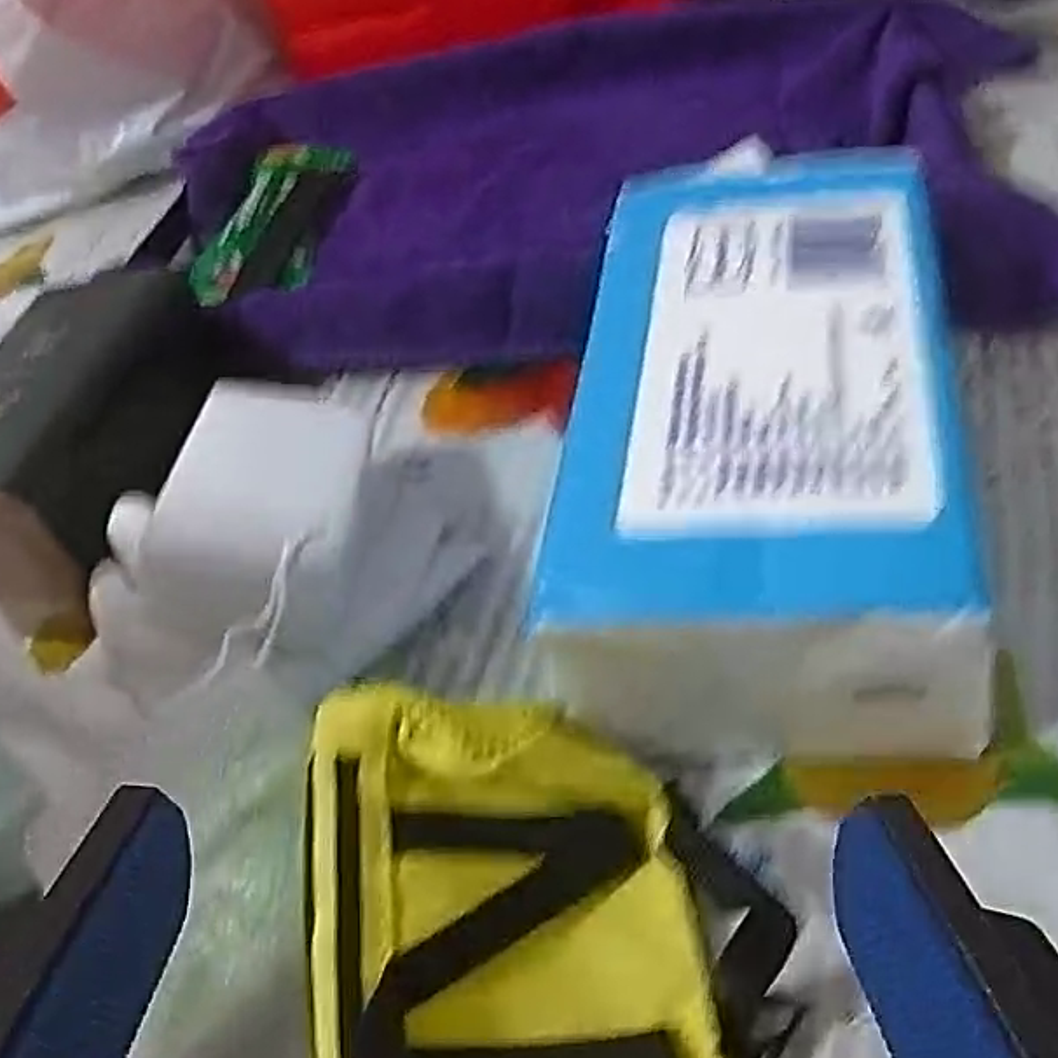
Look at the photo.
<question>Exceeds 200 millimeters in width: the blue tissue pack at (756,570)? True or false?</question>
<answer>false</answer>
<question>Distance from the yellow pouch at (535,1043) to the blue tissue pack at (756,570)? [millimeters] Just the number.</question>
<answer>97</answer>
